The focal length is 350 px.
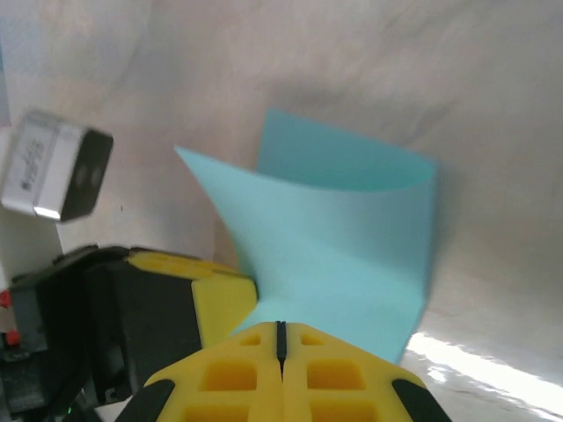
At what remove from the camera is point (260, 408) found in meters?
0.056

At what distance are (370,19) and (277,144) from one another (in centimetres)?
6.2

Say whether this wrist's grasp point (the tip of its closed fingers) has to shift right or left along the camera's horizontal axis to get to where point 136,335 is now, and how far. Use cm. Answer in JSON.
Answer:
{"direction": "left", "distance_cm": 6.3}

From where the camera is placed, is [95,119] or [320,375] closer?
[320,375]

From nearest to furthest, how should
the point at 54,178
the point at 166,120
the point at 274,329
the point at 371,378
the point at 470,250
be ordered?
the point at 371,378 < the point at 274,329 < the point at 470,250 < the point at 54,178 < the point at 166,120

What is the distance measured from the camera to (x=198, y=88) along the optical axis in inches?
7.65

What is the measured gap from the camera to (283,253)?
162mm

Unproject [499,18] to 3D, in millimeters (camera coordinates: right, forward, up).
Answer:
(62, 95, 54)

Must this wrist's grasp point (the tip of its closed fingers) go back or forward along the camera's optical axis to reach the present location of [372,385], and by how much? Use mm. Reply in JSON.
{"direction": "back", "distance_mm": 31}

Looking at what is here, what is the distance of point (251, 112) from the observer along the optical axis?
6.61 inches

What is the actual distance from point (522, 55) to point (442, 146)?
3.0 cm

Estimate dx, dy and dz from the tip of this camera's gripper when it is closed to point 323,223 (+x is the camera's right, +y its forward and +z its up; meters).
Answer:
(0.017, 0.049, 0.030)

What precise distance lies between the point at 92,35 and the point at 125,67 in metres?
0.069

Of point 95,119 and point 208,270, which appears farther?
point 95,119

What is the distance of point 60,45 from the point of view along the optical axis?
34.5 cm

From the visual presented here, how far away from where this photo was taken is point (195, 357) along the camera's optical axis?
0.072 meters

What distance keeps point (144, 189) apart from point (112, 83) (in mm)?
93

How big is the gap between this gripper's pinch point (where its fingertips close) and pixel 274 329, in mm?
10

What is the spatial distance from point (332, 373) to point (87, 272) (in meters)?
0.120

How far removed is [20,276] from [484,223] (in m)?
0.178

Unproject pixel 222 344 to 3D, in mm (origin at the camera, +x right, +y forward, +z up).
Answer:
(-12, 78, -30)

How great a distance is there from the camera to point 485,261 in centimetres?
10.6

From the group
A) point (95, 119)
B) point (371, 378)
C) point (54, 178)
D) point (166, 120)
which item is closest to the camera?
point (371, 378)

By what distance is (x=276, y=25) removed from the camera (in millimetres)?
150

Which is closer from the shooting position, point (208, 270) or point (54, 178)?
point (54, 178)

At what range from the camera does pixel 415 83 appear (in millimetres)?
113

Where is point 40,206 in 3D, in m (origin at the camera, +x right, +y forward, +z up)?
(-0.095, 0.137, 0.002)
